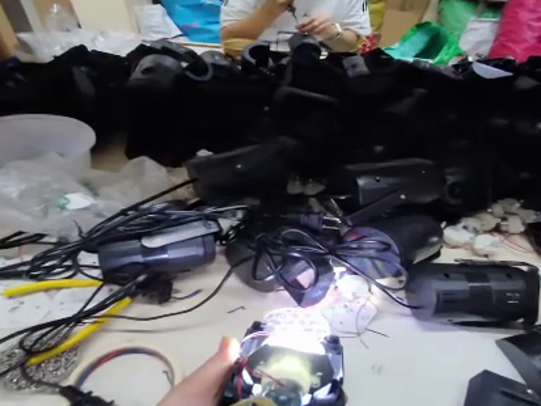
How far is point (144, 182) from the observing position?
504 mm

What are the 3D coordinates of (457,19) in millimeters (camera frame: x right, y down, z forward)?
(1191, -1539, 2503)

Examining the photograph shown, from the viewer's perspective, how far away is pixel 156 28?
1.82 metres

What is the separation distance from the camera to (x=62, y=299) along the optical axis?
1.436 ft

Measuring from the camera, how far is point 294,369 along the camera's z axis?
0.919 feet

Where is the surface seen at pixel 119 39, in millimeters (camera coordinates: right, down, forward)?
(-341, -496, 963)

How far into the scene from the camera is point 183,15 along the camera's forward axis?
72.96 inches

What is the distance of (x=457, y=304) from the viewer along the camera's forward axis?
385mm

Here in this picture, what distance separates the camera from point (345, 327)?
41.3 cm

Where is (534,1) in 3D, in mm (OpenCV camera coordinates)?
(1316, -1328, 1938)

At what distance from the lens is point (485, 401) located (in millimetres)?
345

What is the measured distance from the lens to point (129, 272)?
0.41 metres

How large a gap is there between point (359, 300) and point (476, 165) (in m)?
0.31
